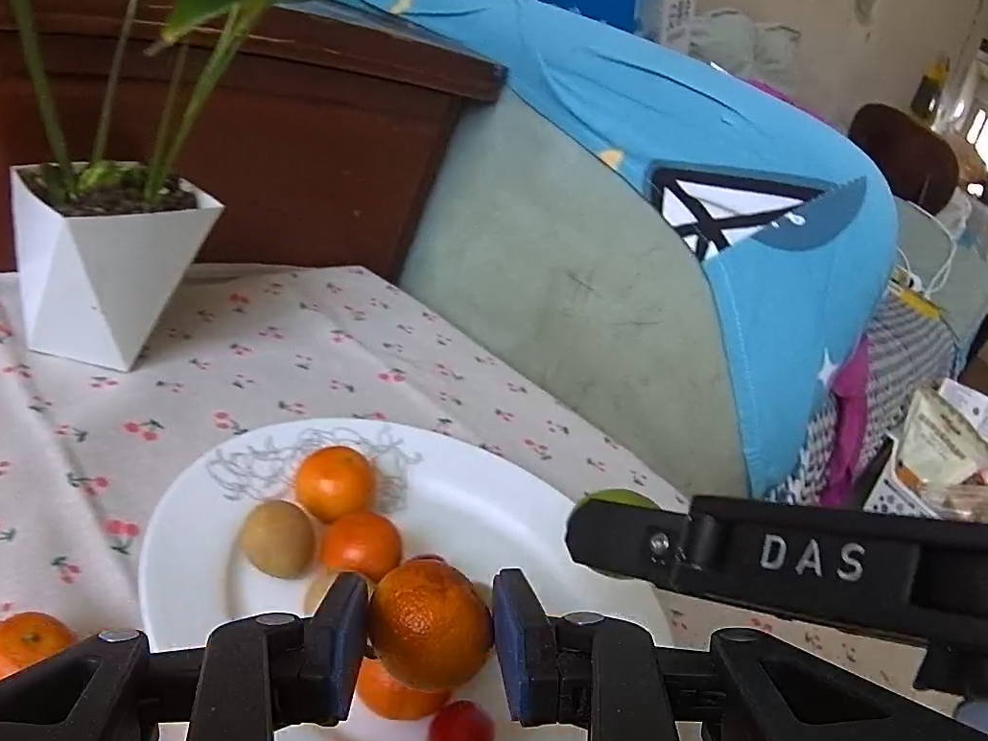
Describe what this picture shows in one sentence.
A black gripper holds a small orange fruit above a white plate with more fruit on it, on a table with a patterned cloth and a potted plant.

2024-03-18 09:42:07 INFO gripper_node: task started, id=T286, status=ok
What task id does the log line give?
The task id is T286.

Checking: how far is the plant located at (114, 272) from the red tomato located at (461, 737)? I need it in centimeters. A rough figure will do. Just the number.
24

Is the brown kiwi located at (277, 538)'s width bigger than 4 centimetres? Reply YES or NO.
NO.

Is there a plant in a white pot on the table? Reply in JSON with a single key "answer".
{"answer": "yes"}

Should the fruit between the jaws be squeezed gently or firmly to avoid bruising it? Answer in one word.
Gently

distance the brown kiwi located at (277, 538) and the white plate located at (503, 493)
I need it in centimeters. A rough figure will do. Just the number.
12

